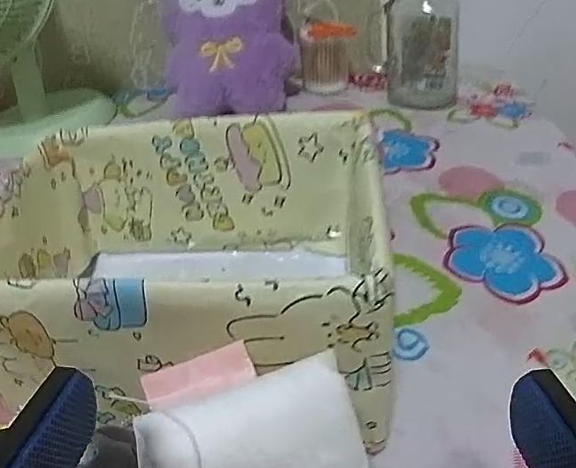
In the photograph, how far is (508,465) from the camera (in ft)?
0.69

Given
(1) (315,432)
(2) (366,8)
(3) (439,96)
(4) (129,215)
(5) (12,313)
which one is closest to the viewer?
(1) (315,432)

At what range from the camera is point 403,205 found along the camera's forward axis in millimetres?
391

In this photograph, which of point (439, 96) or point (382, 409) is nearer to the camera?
point (382, 409)

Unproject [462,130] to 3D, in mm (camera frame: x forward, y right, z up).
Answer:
(496, 166, 99)

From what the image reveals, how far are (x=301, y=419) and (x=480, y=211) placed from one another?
26.6 cm

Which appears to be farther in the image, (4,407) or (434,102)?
(434,102)

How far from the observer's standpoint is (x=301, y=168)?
30.7 centimetres

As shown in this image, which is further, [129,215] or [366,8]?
[366,8]

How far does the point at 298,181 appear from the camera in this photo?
1.019 ft

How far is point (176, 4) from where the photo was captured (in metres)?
0.55

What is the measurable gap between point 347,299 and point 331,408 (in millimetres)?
35

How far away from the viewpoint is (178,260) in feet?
1.09

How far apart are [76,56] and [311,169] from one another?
0.51 m

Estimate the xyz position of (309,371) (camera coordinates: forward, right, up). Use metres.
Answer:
(0.168, 0.007, -0.043)

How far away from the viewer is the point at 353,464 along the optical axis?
0.16 metres

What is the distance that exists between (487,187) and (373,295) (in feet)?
0.89

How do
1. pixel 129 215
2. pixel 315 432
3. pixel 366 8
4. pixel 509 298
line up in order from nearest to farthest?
1. pixel 315 432
2. pixel 509 298
3. pixel 129 215
4. pixel 366 8

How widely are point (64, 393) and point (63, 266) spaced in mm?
224

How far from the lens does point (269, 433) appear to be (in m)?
0.16

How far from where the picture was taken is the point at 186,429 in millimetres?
151

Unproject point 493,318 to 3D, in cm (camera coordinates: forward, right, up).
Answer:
(28.6, 11.4, -4.8)

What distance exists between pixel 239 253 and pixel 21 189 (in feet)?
0.45
